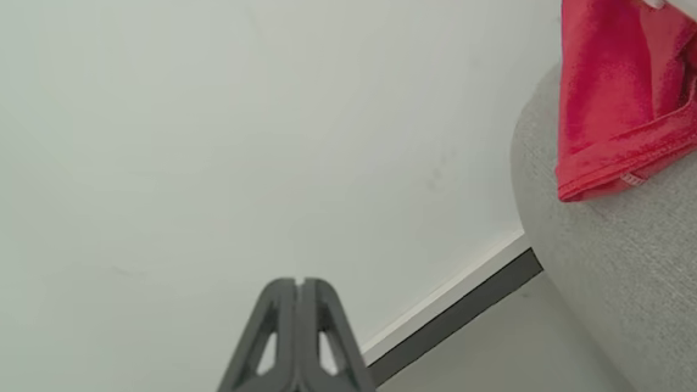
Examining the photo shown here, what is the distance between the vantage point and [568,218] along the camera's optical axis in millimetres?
360

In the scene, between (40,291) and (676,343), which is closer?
(676,343)

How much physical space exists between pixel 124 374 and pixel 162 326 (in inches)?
3.91

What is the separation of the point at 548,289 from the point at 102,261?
1.847ft

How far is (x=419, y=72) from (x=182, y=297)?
398 millimetres

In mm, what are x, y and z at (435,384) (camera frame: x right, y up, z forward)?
(114, -251, 784)

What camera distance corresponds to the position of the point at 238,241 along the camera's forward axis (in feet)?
2.374

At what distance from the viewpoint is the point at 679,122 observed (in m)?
0.271

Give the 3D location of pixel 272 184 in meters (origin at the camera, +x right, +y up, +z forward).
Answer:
(-0.092, 0.013, 0.700)

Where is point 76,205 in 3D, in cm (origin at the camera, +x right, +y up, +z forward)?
(-31.8, -1.0, 67.4)

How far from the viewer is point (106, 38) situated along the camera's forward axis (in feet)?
1.996

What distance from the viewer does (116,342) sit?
758mm

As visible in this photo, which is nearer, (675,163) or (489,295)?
(675,163)

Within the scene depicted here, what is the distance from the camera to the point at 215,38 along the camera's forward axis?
62.5 cm

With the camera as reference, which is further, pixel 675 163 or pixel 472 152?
pixel 472 152

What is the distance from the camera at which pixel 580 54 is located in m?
0.310

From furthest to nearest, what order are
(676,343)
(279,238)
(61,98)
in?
(279,238)
(61,98)
(676,343)

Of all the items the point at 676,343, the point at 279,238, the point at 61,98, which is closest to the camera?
the point at 676,343

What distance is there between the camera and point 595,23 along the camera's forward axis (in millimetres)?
305

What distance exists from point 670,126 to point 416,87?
421 millimetres

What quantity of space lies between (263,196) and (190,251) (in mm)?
116

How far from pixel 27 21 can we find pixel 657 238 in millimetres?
589

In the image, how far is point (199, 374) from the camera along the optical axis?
799 mm
